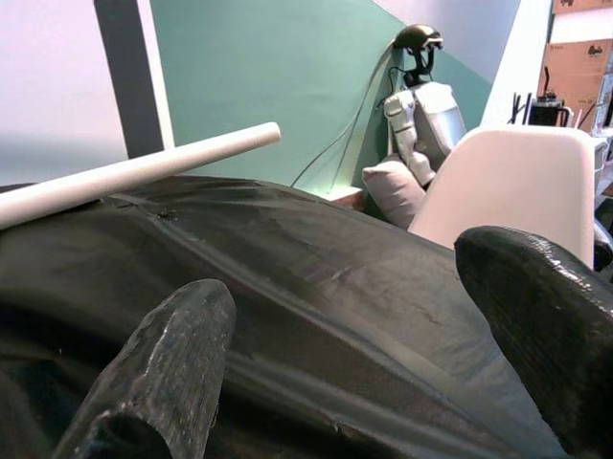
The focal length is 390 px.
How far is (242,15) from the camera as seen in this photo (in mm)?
845

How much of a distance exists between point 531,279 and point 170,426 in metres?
0.069

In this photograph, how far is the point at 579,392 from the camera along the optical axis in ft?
0.210

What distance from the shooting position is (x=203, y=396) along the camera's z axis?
7.1 centimetres

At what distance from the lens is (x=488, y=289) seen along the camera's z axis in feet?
0.288

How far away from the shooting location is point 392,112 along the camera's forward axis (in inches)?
43.50

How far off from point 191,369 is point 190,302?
0.054 ft

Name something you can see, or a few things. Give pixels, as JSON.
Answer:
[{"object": "white chair", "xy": [508, 182]}]

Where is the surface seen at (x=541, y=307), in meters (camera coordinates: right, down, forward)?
(0.043, 0.015, 0.071)

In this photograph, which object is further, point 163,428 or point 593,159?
point 593,159

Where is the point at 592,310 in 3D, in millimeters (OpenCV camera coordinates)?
(47, 14, 64)

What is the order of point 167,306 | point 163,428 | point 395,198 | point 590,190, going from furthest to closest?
1. point 395,198
2. point 590,190
3. point 167,306
4. point 163,428

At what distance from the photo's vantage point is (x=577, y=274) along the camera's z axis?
0.070m

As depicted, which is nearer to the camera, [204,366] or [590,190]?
[204,366]

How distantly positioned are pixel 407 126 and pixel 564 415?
110.7 centimetres

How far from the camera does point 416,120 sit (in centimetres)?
111.4

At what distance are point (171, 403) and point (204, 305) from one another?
24 millimetres

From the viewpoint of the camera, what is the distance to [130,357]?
67mm
